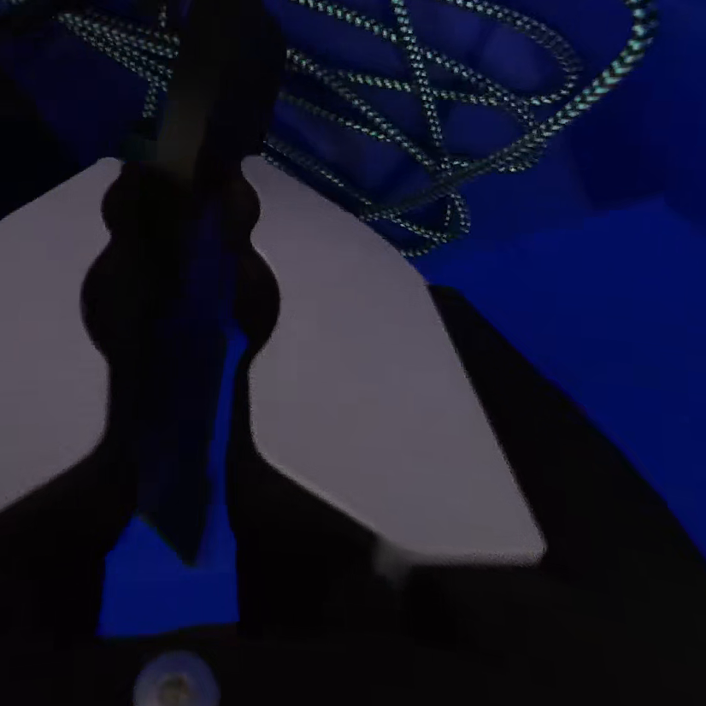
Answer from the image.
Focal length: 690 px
Along the camera's viewing axis, pixel (316,433) is 0.078 m out.
From the viewpoint of this photo, pixel (379,614) is 0.065 m away.
Of the two, pixel (353,327) and pixel (693,360), the farther is pixel (693,360).
